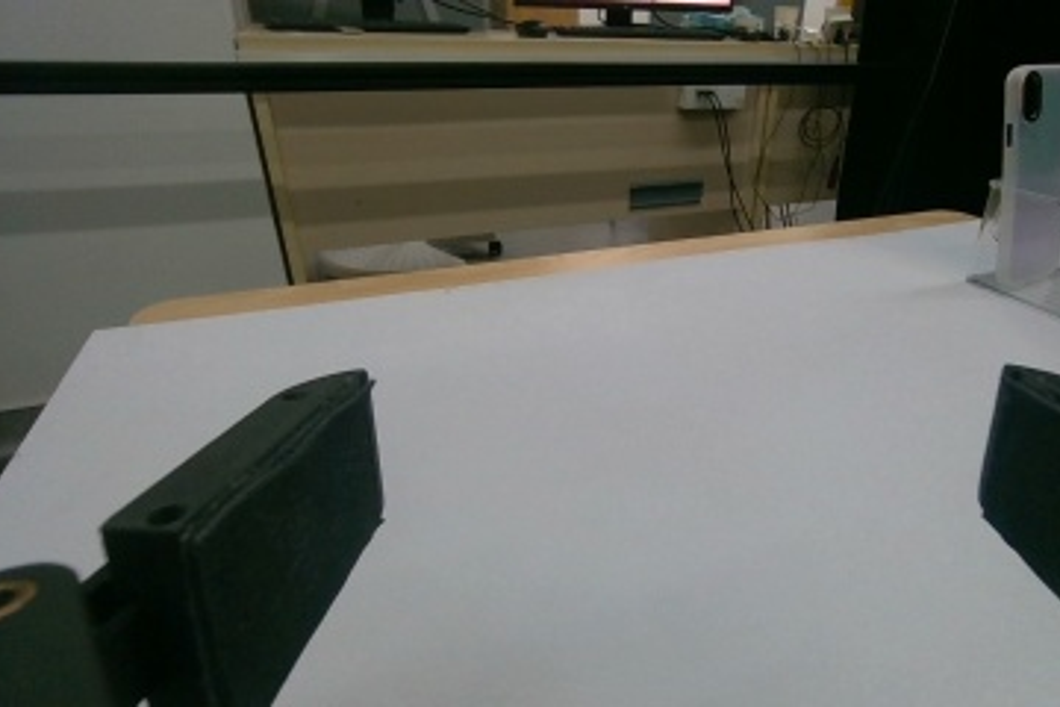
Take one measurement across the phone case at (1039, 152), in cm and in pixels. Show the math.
True span ≈ 14.2 cm
Opposite edges: (1033, 282), (1043, 67)
Span in pixels = √((1043 − 1033)² + (282 − 67)²) = 215 px
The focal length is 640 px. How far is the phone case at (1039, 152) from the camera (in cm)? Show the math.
Distance = focal length × true span ÷ span in pixels = 640 × 14.2 ÷ 215 = 42.3 cm
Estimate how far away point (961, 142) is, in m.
1.394
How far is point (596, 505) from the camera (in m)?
0.243
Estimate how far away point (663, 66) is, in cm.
116.5
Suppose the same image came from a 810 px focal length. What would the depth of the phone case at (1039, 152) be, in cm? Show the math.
Distance = focal length × true span ÷ span in pixels = 810 × 14.2 ÷ 215 = 53.5 cm
